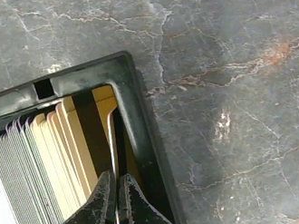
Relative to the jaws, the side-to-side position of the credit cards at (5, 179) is 5.9 cm left.
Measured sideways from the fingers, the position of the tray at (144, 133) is 1.1 cm right.
